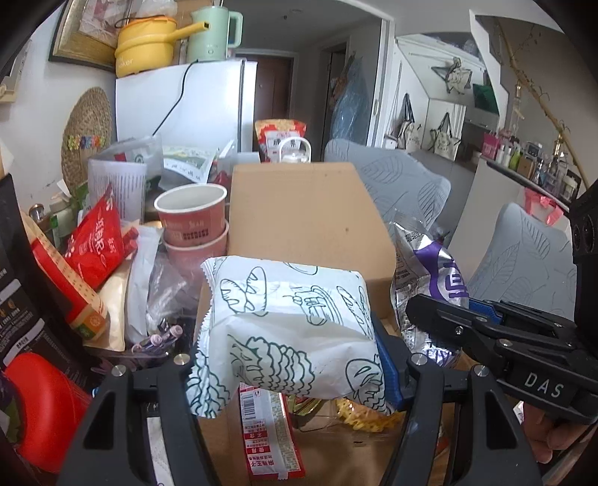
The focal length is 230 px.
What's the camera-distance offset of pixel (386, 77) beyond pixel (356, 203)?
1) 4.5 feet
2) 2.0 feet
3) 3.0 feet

3

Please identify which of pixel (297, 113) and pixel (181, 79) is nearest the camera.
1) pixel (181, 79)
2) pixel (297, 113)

1

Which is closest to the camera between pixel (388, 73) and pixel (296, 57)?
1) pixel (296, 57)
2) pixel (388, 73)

2

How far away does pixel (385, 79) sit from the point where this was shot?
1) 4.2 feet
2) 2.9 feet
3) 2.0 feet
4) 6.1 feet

1

